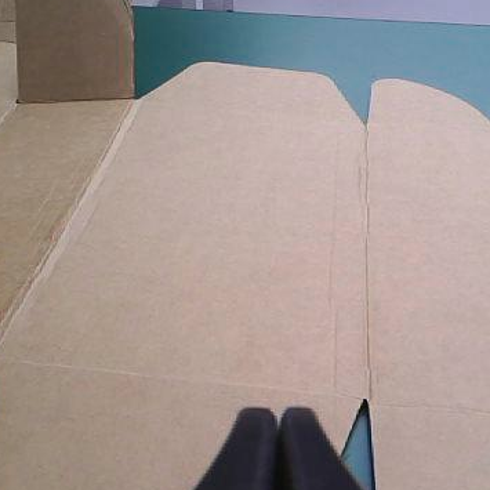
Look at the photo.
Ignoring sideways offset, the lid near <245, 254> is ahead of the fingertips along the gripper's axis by 29 centimetres.
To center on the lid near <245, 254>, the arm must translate left.
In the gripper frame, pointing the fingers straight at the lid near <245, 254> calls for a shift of 2 centimetres left and 6 centimetres down.
